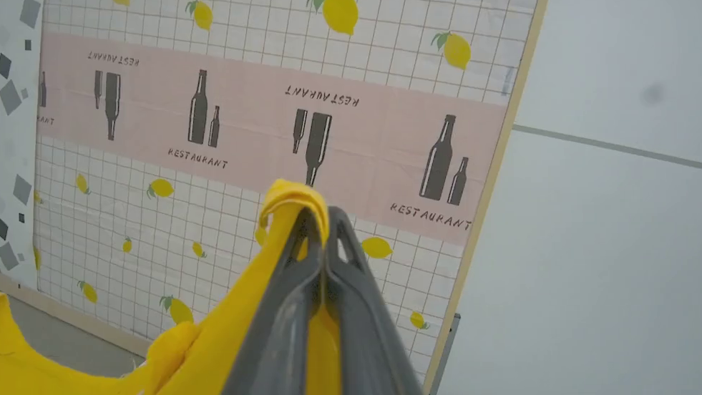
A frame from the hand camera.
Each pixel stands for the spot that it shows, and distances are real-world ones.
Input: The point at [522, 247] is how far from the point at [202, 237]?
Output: ~83.0 cm
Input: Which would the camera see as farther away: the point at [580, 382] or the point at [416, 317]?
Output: The point at [580, 382]
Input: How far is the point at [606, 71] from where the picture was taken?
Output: ~84.8 cm
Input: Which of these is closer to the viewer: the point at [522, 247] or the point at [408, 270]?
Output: The point at [408, 270]
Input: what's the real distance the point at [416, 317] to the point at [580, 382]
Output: ~52.0 cm
